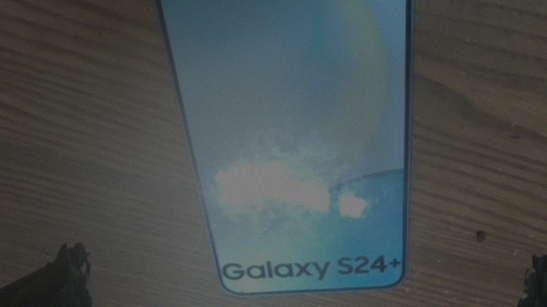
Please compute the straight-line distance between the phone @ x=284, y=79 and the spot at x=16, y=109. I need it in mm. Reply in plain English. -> ~96 millimeters
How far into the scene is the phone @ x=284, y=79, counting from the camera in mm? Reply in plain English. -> Roughly 145 millimeters.
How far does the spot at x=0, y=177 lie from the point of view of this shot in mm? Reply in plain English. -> I'd say 183 millimeters.
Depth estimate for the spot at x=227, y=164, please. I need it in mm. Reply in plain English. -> Somewhere near 163 millimeters.
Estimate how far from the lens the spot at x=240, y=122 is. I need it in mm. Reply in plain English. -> The spot at x=240, y=122 sits about 154 millimeters away.
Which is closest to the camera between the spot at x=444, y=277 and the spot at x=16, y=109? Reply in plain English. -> Looks like the spot at x=16, y=109.
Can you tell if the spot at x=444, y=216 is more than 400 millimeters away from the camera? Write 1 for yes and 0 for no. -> 0
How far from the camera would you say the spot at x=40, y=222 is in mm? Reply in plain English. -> 193 millimeters from the camera.
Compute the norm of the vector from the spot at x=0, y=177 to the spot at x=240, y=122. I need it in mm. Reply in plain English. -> Approximately 98 millimeters.
